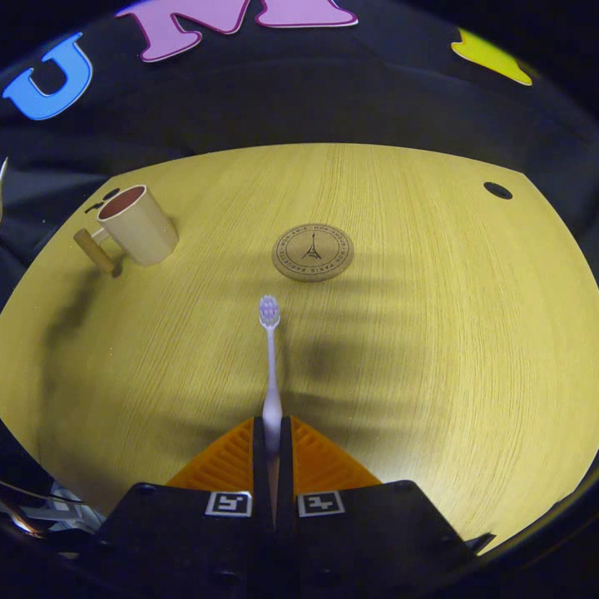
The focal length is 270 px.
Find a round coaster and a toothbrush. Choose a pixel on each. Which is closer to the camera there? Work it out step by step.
Round coaster: at (314, 246), depth ~ 27.6 cm
Toothbrush: at (269, 306), depth ~ 18.4 cm
Depths: 18.4 < 27.6
Closer: toothbrush
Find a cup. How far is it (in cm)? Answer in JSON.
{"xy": [132, 219], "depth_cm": 26.1}
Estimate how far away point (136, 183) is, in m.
0.52
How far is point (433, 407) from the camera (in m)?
0.17
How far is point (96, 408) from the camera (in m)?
0.23
